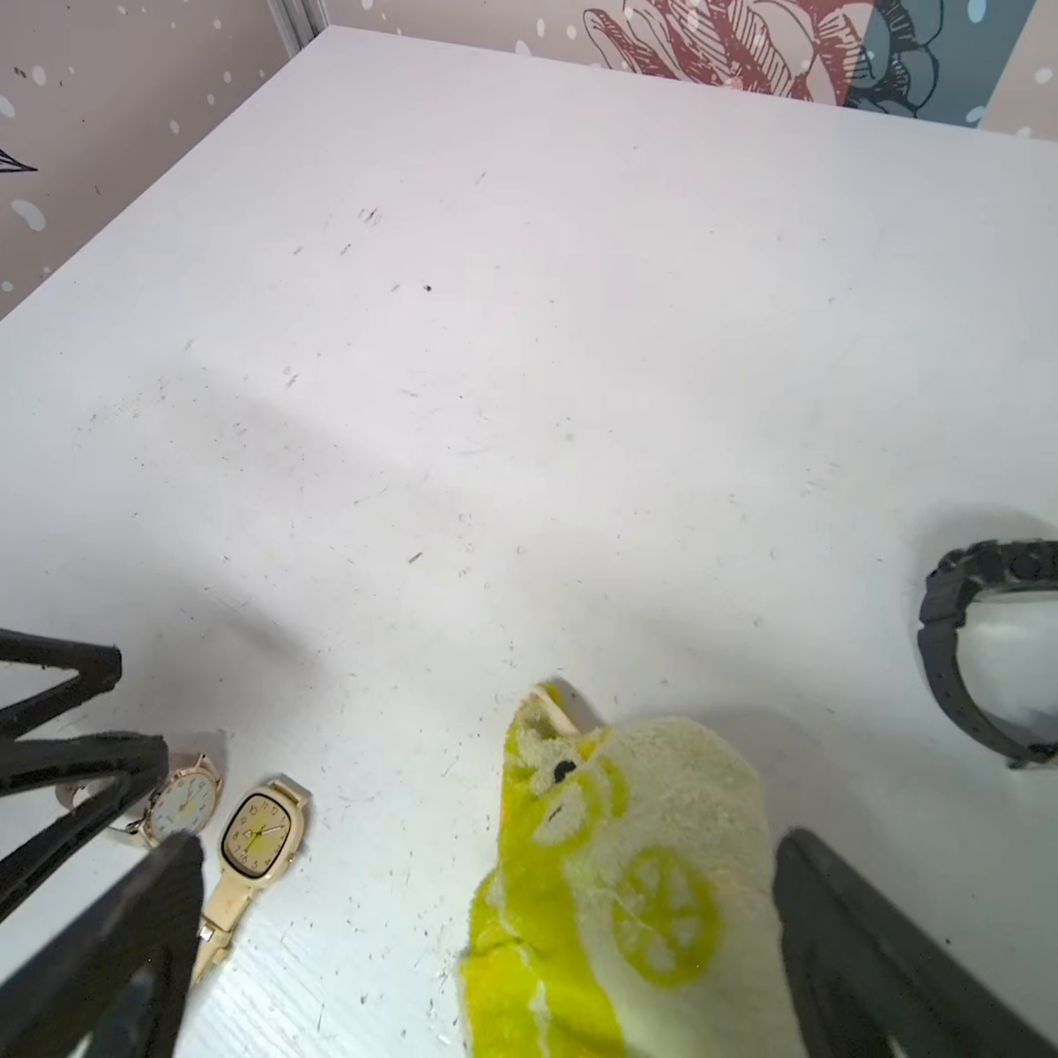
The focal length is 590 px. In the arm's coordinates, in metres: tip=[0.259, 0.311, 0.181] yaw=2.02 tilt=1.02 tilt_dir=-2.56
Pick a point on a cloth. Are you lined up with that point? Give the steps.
Cloth: pixel (637, 879)
Going straight down, the gripper lands at: (556, 883)
Gap right in the picture ~ 0.024 m
Gap up in the picture ~ 0.001 m
Picture right, in the arm's axes = (cos(yaw), sin(yaw)) = (cos(2.02), sin(2.02)) = (-0.434, 0.901)
Picture up, in the arm's axes = (-sin(yaw), cos(yaw)) = (-0.901, -0.434)
Move = gap right * picture right + gap up * picture up = 0.024 * (-0.434, 0.901) + 0.001 * (-0.901, -0.434) = (-0.011, 0.021) m
Goal = tip + move = (0.259, 0.311) + (-0.011, 0.021) = (0.248, 0.332) m
Distance to move = sqrt((-0.011)**2 + 0.021**2) = 0.024 m
Lined up (within 0.02 m)? 0.024 >= 0.02, so no
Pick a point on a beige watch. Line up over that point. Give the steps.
Beige watch: pixel (262, 839)
Going straight down, the gripper lands at: (556, 883)
Gap right in the picture ~ -0.131 m
Gap up in the picture ~ 0.016 m
Picture right, in the arm's axes = (cos(yaw), sin(yaw)) = (cos(2.02), sin(2.02)) = (-0.434, 0.901)
Picture up, in the arm's axes = (-sin(yaw), cos(yaw)) = (-0.901, -0.434)
Move = gap right * picture right + gap up * picture up = -0.131 * (-0.434, 0.901) + 0.016 * (-0.901, -0.434) = (0.042, -0.125) m
Goal = tip + move = (0.259, 0.311) + (0.042, -0.125) = (0.301, 0.186) m
Distance to move = sqrt(0.042**2 + (-0.125)**2) = 0.132 m
Already lined up (within 0.02 m)? 0.132 >= 0.02, so no
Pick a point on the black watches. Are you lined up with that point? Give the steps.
Black watches: pixel (1039, 562)
Going straight down, the gripper lands at: (556, 883)
Gap right in the picture ~ 0.178 m
Gap up in the picture ~ 0.096 m
Picture right, in the arm's axes = (cos(yaw), sin(yaw)) = (cos(2.02), sin(2.02)) = (-0.434, 0.901)
Picture up, in the arm's axes = (-sin(yaw), cos(yaw)) = (-0.901, -0.434)
Move = gap right * picture right + gap up * picture up = 0.178 * (-0.434, 0.901) + 0.096 * (-0.901, -0.434) = (-0.164, 0.119) m
Goal = tip + move = (0.259, 0.311) + (-0.164, 0.119) = (0.095, 0.430) m
Distance to move = sqrt((-0.164)**2 + 0.119**2) = 0.203 m
Lined up (within 0.02 m)? 0.203 >= 0.02, so no
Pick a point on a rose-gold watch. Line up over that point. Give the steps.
Rose-gold watch: pixel (189, 797)
Going straight down, the gripper lands at: (556, 883)
Gap right in the picture ~ -0.167 m
Gap up in the picture ~ 0.032 m
Picture right, in the arm's axes = (cos(yaw), sin(yaw)) = (cos(2.02), sin(2.02)) = (-0.434, 0.901)
Picture up, in the arm's axes = (-sin(yaw), cos(yaw)) = (-0.901, -0.434)
Move = gap right * picture right + gap up * picture up = -0.167 * (-0.434, 0.901) + 0.032 * (-0.901, -0.434) = (0.044, -0.164) m
Goal = tip + move = (0.259, 0.311) + (0.044, -0.164) = (0.303, 0.147) m
Distance to move = sqrt(0.044**2 + (-0.164)**2) = 0.170 m
Already lined up (within 0.02 m)? 0.170 >= 0.02, so no
